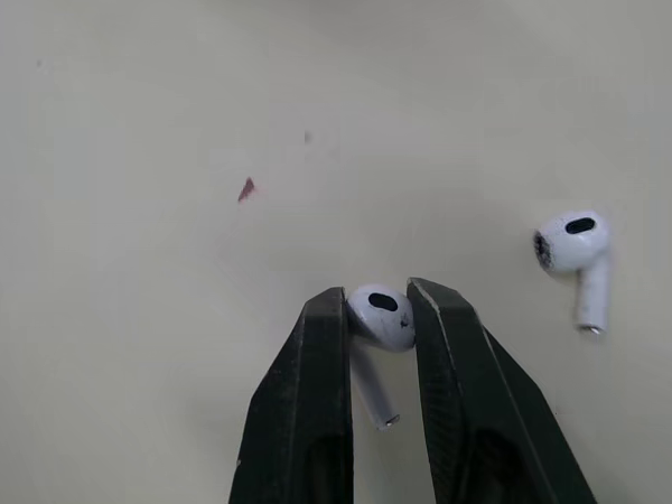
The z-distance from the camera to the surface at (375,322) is 91 mm.
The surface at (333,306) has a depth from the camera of 82 mm.
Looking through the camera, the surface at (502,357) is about 69 mm away.
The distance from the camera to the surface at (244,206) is 125 mm.
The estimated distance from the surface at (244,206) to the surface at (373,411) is 66 mm.
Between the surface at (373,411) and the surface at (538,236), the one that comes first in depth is the surface at (373,411).
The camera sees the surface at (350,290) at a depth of 109 mm.
